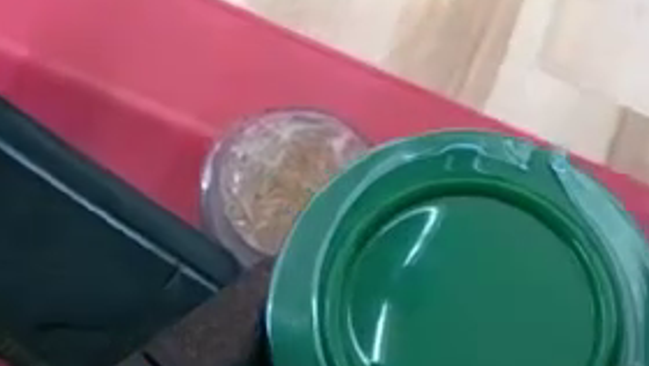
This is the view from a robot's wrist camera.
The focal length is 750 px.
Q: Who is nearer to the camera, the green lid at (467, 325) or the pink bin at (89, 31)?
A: green lid
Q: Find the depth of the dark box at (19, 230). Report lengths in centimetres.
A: 11.3
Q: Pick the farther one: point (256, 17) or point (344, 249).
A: point (256, 17)
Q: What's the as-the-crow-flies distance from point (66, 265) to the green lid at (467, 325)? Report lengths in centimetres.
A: 6.2
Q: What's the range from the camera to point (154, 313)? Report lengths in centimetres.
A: 11.4
